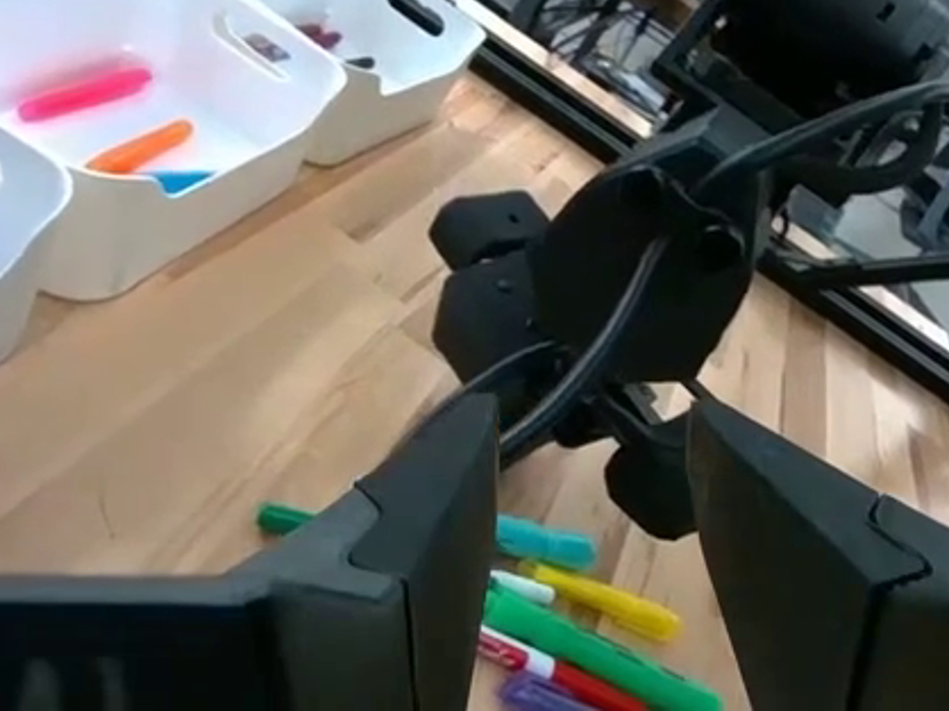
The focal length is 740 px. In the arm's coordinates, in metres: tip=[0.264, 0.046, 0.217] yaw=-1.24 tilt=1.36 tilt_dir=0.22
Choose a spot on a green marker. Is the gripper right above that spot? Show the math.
Green marker: pixel (518, 619)
Going straight down, the gripper lands: below the image
Gap right in the image ~ 0.085 m
Gap up in the image ~ 0.112 m
Image right, in the arm's axes = (cos(yaw), sin(yaw)) = (cos(-1.24), sin(-1.24)) = (0.325, -0.946)
Image up, in the arm's axes = (-sin(yaw), cos(yaw)) = (0.946, 0.325)
Move = gap right * image right + gap up * image up = 0.085 * (0.325, -0.946) + 0.112 * (0.946, 0.325) = (0.134, -0.044) m
New position = tip + move = (0.264, 0.046) + (0.134, -0.044) = (0.398, 0.002) m
Distance to move = sqrt(0.134**2 + (-0.044)**2) = 0.141 m
Lined up (within 0.02 m)? 0.141 >= 0.02, so no
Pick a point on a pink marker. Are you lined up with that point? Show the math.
Pink marker: pixel (114, 85)
Going straight down, the gripper lands: below the image
Gap right in the image ~ -0.207 m
Gap up in the image ~ 0.350 m
Image right, in the arm's axes = (cos(yaw), sin(yaw)) = (cos(-1.24), sin(-1.24)) = (0.325, -0.946)
Image up, in the arm's axes = (-sin(yaw), cos(yaw)) = (0.946, 0.325)
Move = gap right * image right + gap up * image up = -0.207 * (0.325, -0.946) + 0.350 * (0.946, 0.325) = (0.264, 0.310) m
New position = tip + move = (0.264, 0.046) + (0.264, 0.310) = (0.528, 0.356) m
Distance to move = sqrt(0.264**2 + 0.310**2) = 0.407 m
Lined up (within 0.02 m)? 0.407 >= 0.02, so no
